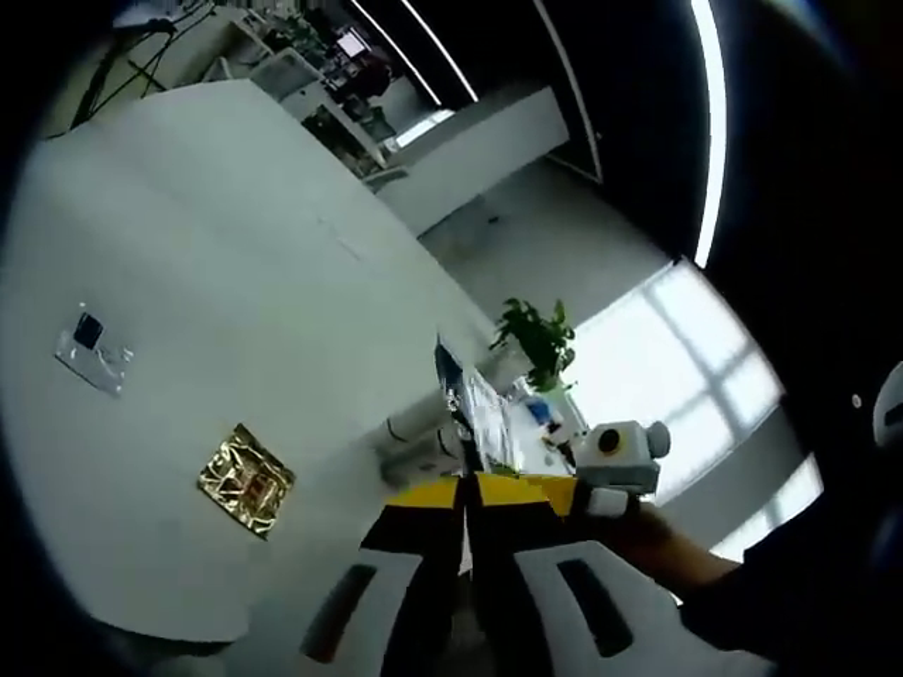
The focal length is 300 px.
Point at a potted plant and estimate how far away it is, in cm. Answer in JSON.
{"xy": [536, 336], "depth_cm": 110.7}
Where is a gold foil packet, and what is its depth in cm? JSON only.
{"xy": [247, 480], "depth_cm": 15.7}
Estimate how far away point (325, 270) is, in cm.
43.1
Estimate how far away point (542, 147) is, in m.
2.783
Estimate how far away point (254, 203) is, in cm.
32.9
